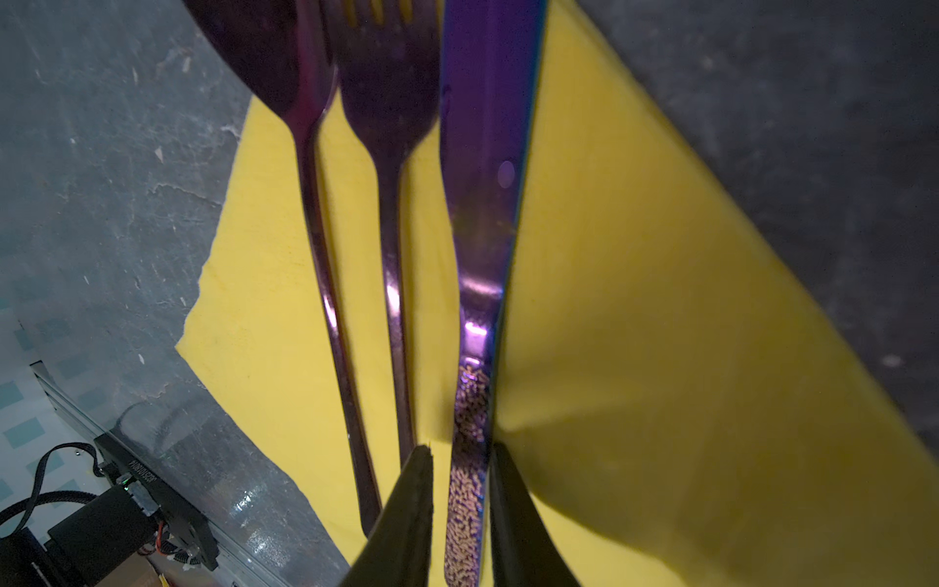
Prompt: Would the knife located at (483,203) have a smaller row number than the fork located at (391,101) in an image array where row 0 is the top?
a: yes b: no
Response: b

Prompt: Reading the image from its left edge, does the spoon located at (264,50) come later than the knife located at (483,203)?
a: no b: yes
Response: a

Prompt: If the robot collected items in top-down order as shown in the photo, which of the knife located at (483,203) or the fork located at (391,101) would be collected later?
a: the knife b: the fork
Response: a

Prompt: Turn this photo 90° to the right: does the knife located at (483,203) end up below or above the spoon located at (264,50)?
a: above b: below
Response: b

